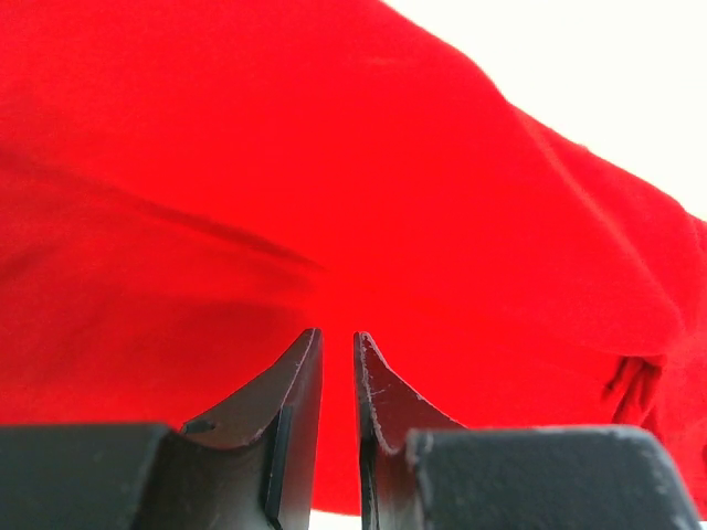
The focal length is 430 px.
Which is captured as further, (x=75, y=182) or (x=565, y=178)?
(x=565, y=178)

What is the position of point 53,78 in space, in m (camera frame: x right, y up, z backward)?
(-0.090, 0.056, -0.125)

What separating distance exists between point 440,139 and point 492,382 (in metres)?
0.132

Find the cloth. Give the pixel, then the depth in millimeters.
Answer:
[337, 337], 188 millimeters

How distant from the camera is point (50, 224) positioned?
134 mm

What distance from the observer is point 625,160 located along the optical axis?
25.2 cm

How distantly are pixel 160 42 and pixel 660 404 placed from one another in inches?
13.91

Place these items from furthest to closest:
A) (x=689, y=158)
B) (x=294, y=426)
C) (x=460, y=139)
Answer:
(x=689, y=158)
(x=460, y=139)
(x=294, y=426)

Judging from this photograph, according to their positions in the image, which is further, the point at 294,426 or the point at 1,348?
the point at 1,348

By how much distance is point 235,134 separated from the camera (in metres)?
0.149

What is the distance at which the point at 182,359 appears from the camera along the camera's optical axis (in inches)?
6.35

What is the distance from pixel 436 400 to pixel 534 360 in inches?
2.68

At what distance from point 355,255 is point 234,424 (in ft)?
0.374

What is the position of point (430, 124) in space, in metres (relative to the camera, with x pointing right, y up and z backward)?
(0.029, 0.060, -0.180)

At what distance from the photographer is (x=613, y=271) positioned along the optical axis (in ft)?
0.795

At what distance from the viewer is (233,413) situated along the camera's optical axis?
0.079 m

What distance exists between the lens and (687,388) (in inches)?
12.24

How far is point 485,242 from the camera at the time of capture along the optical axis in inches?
8.20
